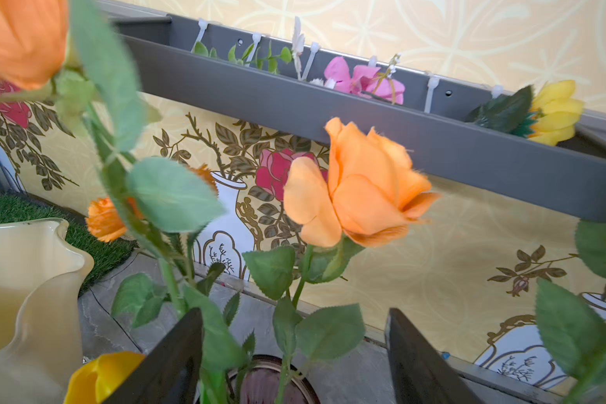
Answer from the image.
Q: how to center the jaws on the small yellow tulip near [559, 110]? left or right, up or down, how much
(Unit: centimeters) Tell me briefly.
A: Move 18.6cm right and 4.2cm up.
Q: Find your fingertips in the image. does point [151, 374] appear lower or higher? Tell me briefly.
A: Point [151, 374] is lower in the image.
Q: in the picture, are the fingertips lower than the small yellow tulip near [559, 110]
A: Yes.
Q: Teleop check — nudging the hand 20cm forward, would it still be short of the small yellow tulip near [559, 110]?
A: no
